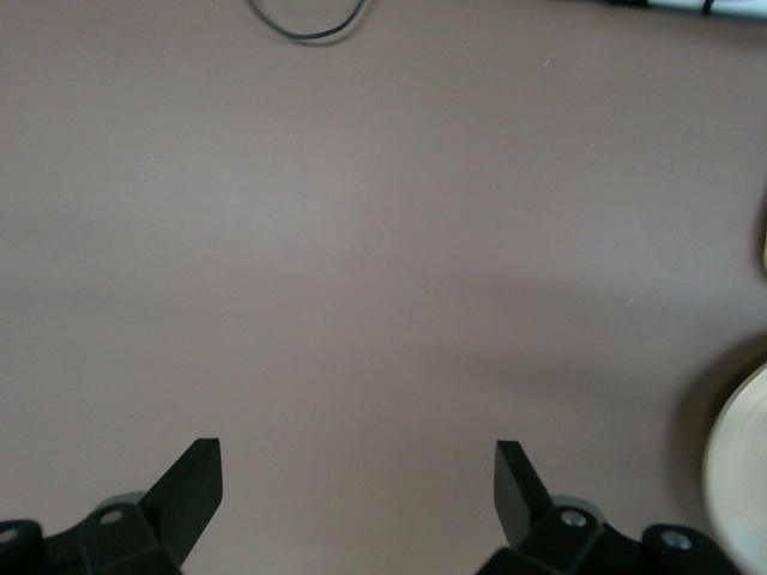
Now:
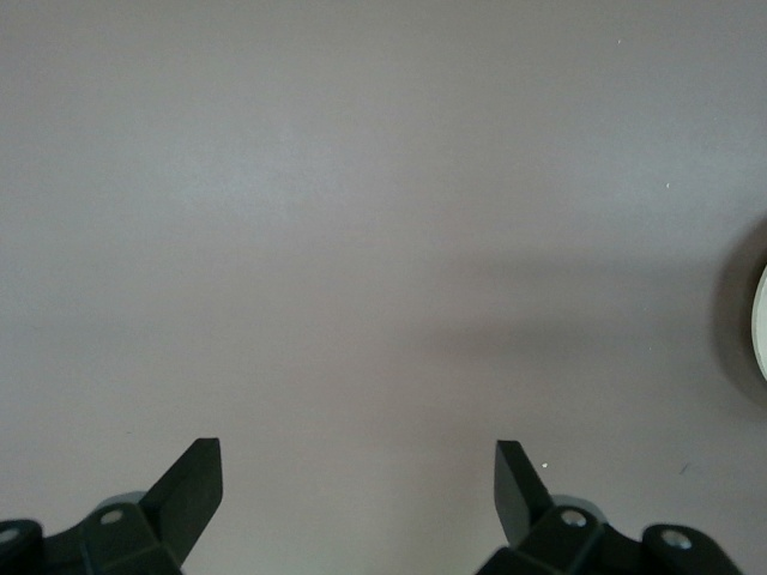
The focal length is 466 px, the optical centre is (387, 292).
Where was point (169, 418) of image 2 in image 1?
[66, 482]
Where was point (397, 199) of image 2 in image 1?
[336, 281]
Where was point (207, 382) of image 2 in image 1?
[113, 448]
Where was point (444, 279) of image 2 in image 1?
[377, 372]
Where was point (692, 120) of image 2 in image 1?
[657, 237]
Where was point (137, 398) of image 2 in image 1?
[33, 456]
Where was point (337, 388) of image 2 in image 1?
[251, 473]
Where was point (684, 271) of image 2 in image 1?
[638, 395]
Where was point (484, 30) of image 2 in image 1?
[447, 117]
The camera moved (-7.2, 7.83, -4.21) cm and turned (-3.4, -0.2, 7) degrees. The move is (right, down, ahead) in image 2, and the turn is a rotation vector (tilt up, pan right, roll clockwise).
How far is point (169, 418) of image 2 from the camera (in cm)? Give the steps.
Match in image 1: (66, 482)
Lens distortion: small
With the camera's turn undone = (66, 482) rotated by (3.4, 0.2, -7) degrees = (99, 486)
Parallax in x = 99 - 169 = -70 px
Pixels from centre = 99 - 387 = -288 px
Depth = (focal length × move right - pixels from centre × move ahead) / parallax = (466 × (-7.2) - (-288) × (-4.21)) / (-70) = (-3355.2 - 1212.48) / (-70) = -4567.68 / (-70) = 65.3 cm
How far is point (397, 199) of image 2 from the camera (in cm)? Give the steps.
Match in image 1: (336, 281)
Lens distortion: small
With the camera's turn undone = (336, 281) rotated by (3.4, 0.2, -7) degrees = (335, 260)
Parallax in x = 335 - 397 = -62 px
Pixels from centre = 335 - 387 = -52 px
Depth = (focal length × move right - pixels from centre × move ahead) / parallax = (466 × (-7.2) - (-52) × (-4.21)) / (-62) = (-3355.2 - 218.92) / (-62) = -3574.12 / (-62) = 57.6 cm
